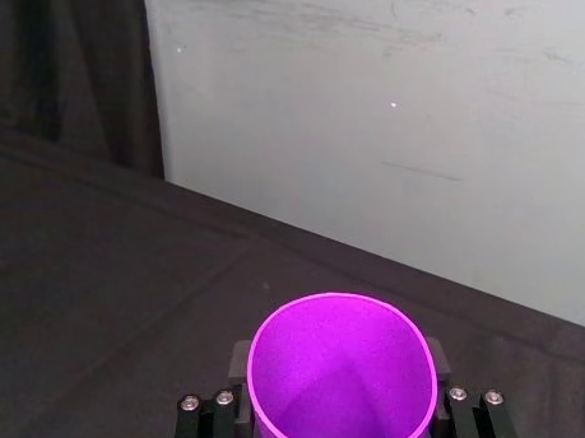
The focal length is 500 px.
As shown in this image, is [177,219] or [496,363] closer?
[496,363]

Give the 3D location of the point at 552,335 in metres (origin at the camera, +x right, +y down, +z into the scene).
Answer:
(0.191, 0.086, 0.364)

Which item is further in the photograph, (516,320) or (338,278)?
(338,278)

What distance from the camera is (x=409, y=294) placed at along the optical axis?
405 mm

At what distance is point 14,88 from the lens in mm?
792

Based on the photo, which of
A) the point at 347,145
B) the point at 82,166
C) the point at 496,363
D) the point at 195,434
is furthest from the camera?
the point at 347,145

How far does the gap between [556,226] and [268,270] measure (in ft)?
1.373

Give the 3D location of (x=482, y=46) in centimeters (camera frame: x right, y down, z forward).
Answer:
(23.1, -21.0, 59.7)

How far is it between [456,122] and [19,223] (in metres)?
0.526

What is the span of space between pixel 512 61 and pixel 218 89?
0.471 meters

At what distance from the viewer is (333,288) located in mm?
413

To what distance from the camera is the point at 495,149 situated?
0.641m

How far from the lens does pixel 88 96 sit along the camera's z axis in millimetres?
857

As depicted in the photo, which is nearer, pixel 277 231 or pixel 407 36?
pixel 277 231

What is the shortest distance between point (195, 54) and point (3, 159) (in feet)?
1.174

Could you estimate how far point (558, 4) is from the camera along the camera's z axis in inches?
21.10

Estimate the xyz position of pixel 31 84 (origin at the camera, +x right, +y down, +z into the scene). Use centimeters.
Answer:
(-42.0, -21.7, 80.6)

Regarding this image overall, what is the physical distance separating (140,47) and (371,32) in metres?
0.403

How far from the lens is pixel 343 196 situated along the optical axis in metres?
0.806

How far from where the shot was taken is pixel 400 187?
0.742 meters

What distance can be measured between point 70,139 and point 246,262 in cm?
58.3

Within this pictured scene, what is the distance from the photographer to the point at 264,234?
18.97 inches

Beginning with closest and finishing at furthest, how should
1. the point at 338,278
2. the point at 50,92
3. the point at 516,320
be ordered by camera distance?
the point at 516,320
the point at 338,278
the point at 50,92
